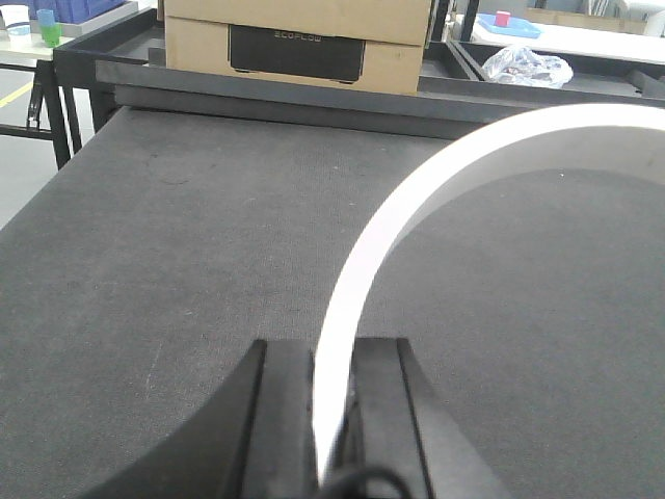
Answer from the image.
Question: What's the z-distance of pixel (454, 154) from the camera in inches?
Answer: Depth: 5.6 in.

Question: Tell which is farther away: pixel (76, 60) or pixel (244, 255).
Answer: Pixel (76, 60), by depth.

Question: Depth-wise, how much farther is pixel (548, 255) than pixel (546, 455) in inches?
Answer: Pixel (548, 255) is farther by 10.2 in.

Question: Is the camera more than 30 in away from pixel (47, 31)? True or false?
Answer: True

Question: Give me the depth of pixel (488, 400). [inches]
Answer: The camera is 18.2 in from pixel (488, 400).

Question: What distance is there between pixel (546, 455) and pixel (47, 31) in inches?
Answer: Just about 57.5 in.

